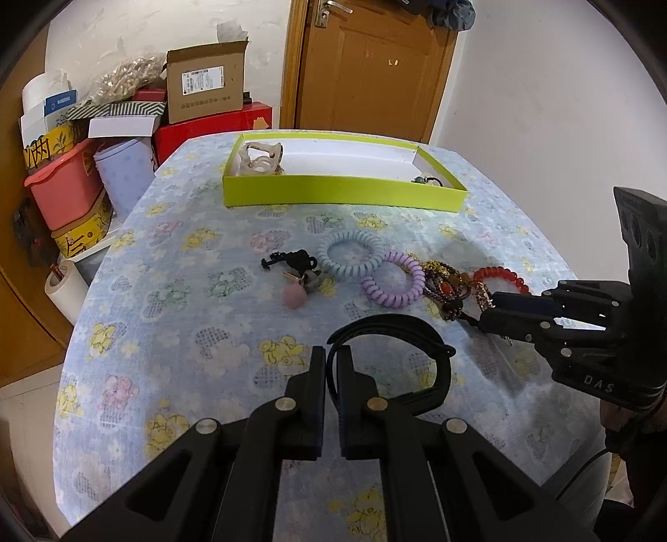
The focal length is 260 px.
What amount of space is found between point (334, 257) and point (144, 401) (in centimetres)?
17.1

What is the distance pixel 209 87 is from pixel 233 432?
2.827ft

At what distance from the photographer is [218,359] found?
13.6 cm

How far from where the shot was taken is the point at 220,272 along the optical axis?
0.179m

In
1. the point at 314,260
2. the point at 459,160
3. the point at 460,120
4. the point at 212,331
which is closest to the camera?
the point at 212,331

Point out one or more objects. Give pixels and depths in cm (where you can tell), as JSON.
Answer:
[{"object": "black wristband", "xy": [399, 358], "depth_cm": 15.1}, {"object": "red box", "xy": [208, 125], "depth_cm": 61.5}, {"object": "lime-green box", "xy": [342, 191], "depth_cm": 24.5}, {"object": "pink bin", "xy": [62, 183]}, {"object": "wooden door", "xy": [367, 63]}]

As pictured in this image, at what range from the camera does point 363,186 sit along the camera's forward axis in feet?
0.800

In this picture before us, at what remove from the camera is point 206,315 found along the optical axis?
154 millimetres

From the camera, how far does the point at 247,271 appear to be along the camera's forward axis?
18.3 centimetres

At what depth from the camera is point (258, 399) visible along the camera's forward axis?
12.4 cm

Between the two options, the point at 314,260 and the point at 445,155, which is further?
the point at 445,155

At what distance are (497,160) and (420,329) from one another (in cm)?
137.7

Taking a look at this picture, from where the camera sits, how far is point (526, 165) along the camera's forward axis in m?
0.862

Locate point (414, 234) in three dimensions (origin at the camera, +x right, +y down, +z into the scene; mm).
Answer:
(83, -51, 238)

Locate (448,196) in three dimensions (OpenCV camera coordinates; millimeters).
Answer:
(140, -107, 267)

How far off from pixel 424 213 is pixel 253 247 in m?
0.193

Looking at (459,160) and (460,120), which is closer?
(459,160)

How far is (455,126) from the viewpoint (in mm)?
1157
